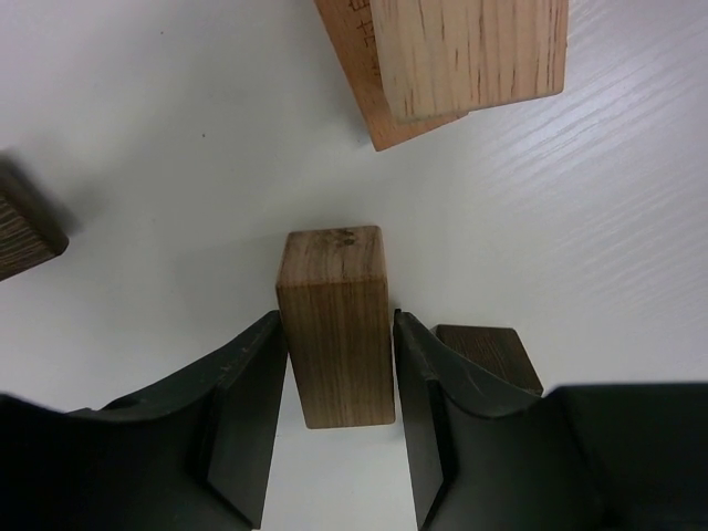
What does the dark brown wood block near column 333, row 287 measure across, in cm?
3.0 centimetres
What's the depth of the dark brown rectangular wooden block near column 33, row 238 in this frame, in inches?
4.6 inches
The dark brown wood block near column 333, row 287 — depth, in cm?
11.6 centimetres
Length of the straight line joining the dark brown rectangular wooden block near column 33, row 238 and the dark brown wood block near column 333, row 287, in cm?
8.3 centimetres
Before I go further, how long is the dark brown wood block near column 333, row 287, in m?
0.067 metres
